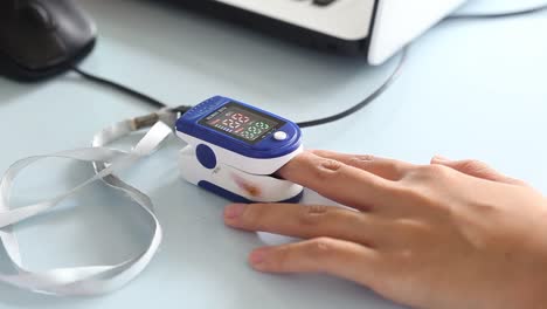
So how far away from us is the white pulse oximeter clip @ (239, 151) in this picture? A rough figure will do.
39cm, roughly.
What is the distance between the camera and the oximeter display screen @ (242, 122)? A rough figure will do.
About 41cm.
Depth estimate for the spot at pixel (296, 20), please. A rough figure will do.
That's 50cm.
